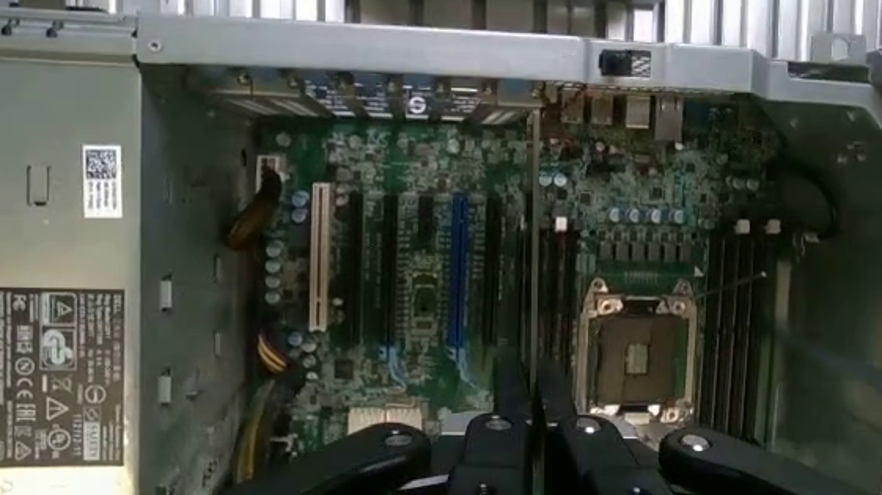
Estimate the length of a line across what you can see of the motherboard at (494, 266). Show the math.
Actual size ~ 28.1 cm
Opposite edges: (258, 290), (710, 245)
Size in the image = sqrt((710 - 258)**2 + (290 - 245)**2) = 454 px
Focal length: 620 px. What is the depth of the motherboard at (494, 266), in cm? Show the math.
Depth = focal length * actual size / size in the image = 620 * 28.1 / 454 = 38.4 cm
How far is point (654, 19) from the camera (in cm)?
40.6
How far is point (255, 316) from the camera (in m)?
0.371
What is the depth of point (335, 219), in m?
0.369
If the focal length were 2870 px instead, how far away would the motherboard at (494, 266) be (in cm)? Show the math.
Depth = focal length * actual size / size in the image = 2870 * 28.1 / 454 = 177.6 cm
